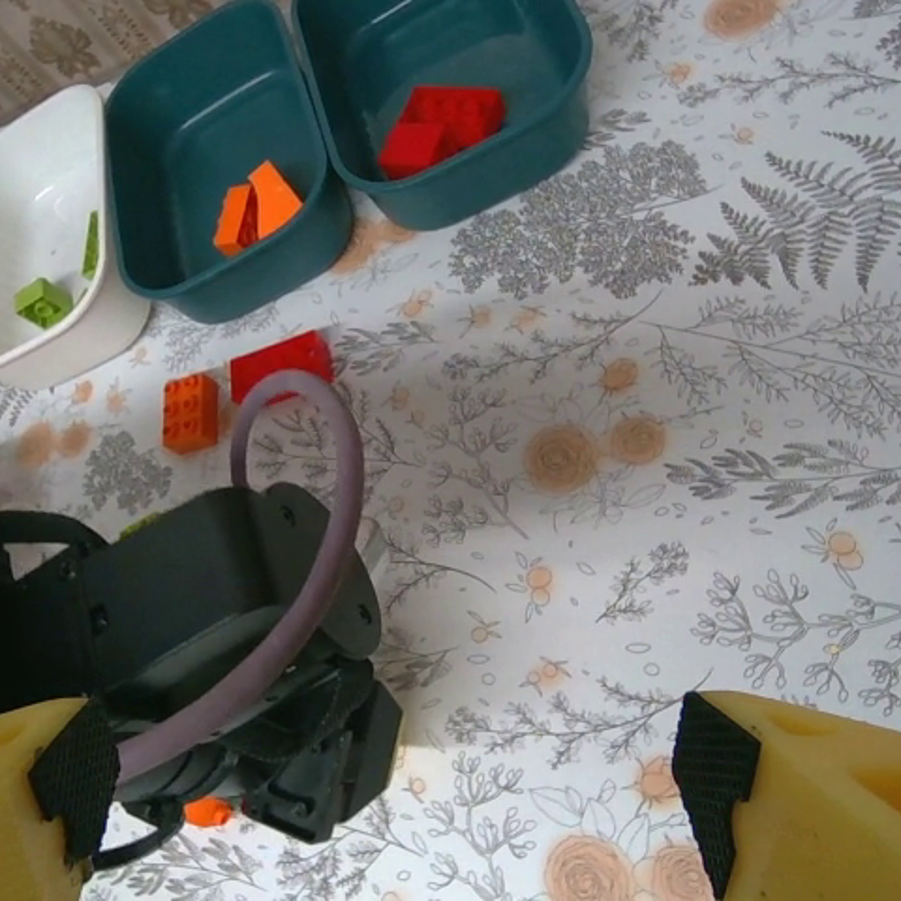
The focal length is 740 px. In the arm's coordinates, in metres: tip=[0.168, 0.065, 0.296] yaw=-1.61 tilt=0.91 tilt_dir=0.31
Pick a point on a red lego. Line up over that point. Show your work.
Red lego: at (415, 145)
Going straight down, the gripper lands at: (644, 747)
Gap right in the image ≈ -0.082 m
Gap up in the image ≈ 0.358 m
Image right, in the arm's axes = (cos(yaw), sin(yaw)) = (cos(-1.61), sin(-1.61)) = (-0.039, -0.999)
Image up, in the arm's axes = (-sin(yaw), cos(yaw)) = (0.999, -0.039)
Move = gap right × image right + gap up × image up = -0.082 × (-0.039, -0.999) + 0.358 × (0.999, -0.039) = (0.361, 0.068) m
Goal = tip + move = (0.168, 0.065) + (0.361, 0.068) = (0.529, 0.133) m
Distance to move = √(0.361² + 0.068²) = 0.367 m
Lined up before moving (within 0.02 m)? 0.367 ≥ 0.02, so no
